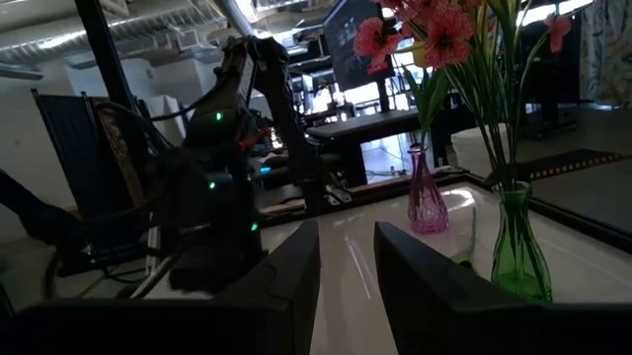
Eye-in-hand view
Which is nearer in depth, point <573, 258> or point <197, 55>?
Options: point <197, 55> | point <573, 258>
point <573, 258>

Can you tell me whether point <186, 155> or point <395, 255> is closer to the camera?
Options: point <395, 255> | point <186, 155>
point <395, 255>

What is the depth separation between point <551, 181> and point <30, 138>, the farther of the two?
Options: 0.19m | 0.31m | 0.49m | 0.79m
0.79m

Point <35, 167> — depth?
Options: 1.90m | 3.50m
3.50m

